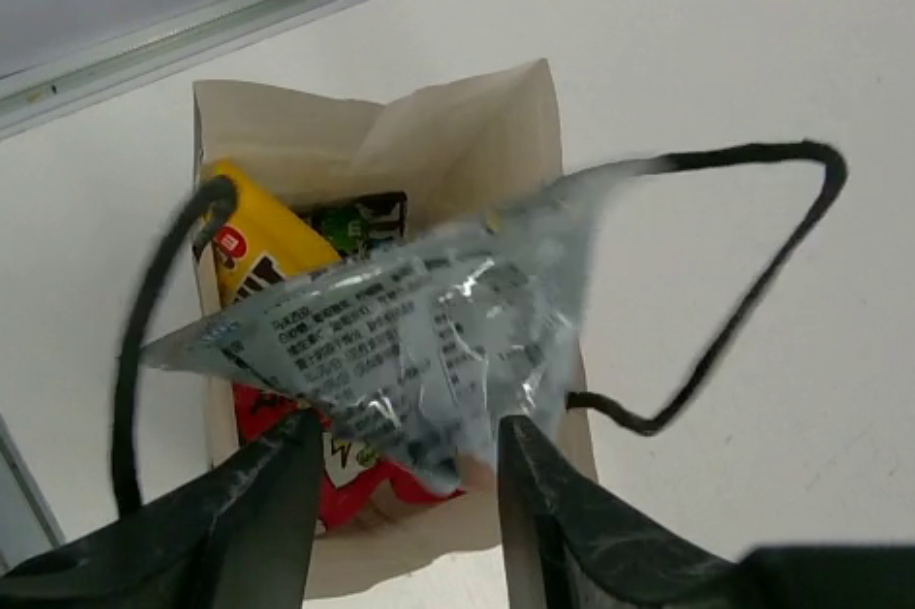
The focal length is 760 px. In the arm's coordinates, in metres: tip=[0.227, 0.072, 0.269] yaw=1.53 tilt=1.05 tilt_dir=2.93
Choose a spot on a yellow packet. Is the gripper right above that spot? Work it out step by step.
Yellow packet: at (258, 251)
Going straight down, the gripper lands at: (280, 442)
Gap right in the picture ≈ -0.023 m
Gap up in the picture ≈ 0.060 m
Picture right, in the arm's axes = (cos(yaw), sin(yaw)) = (cos(1.53), sin(1.53)) = (0.041, 0.999)
Picture up, in the arm's axes = (-sin(yaw), cos(yaw)) = (-0.999, 0.041)
Move = gap right × picture right + gap up × picture up = -0.023 × (0.041, 0.999) + 0.060 × (-0.999, 0.041) = (-0.061, -0.021) m
Target = tip + move = (0.227, 0.072) + (-0.061, -0.021) = (0.166, 0.051) m
Length of the move = √((-0.061)² + (-0.021)²) = 0.065 m
Lined up (within 0.02 m)? 0.065 ≥ 0.02, so no
